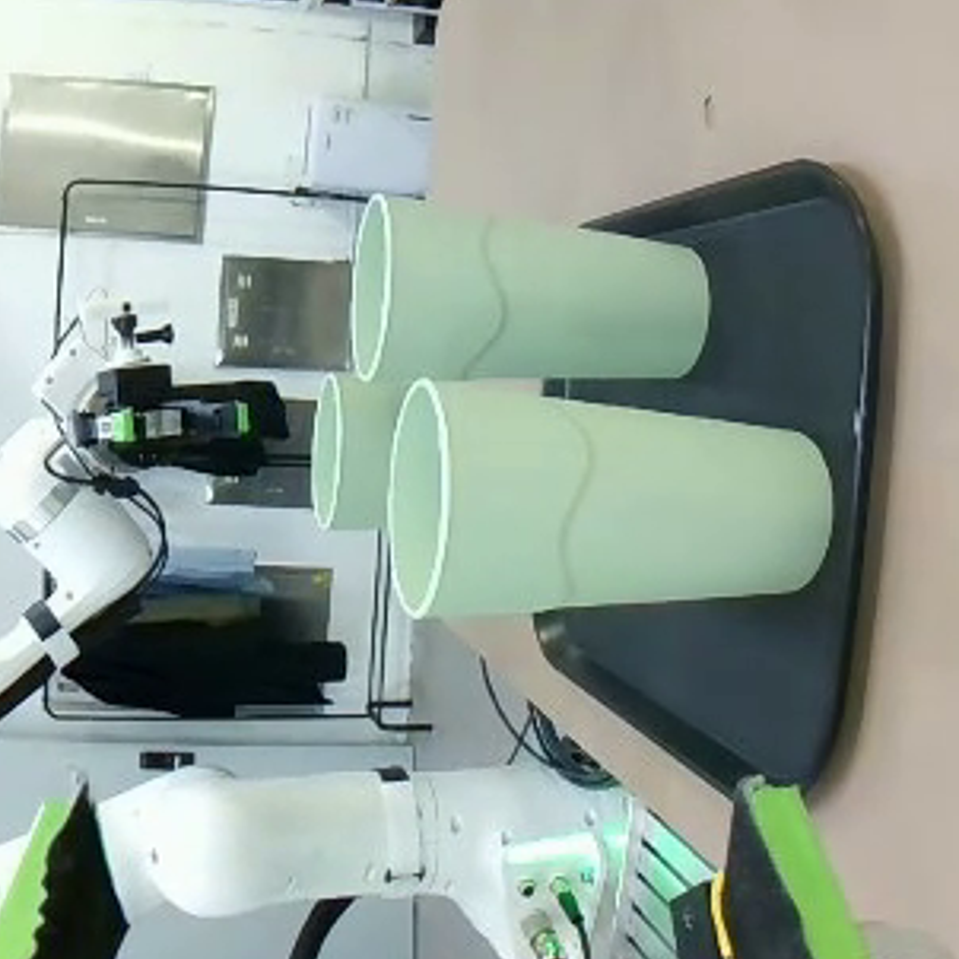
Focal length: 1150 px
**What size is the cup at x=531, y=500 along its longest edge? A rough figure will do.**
17 centimeters

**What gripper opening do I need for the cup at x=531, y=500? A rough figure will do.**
7 centimeters

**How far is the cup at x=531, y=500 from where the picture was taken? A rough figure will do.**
39 centimeters

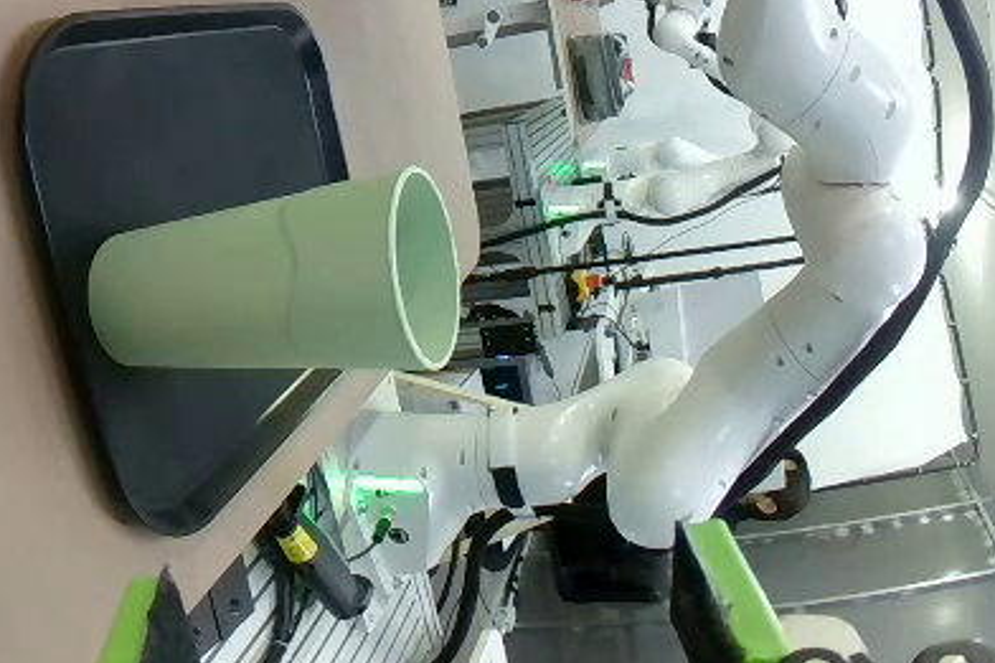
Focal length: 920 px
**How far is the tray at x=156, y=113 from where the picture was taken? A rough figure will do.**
47 centimeters

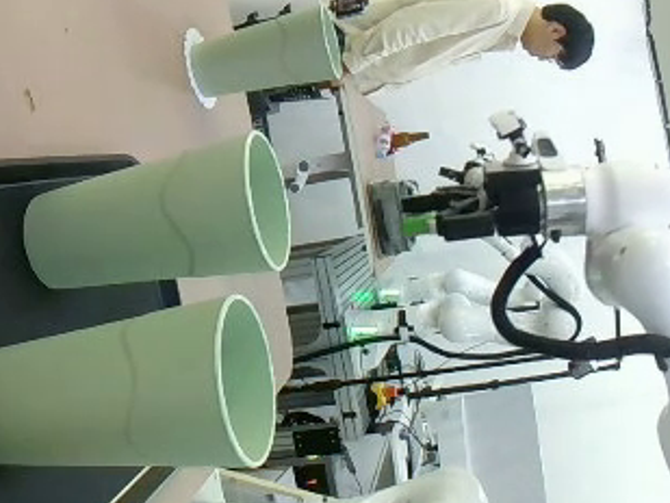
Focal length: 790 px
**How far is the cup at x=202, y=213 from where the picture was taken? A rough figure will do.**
42 centimeters

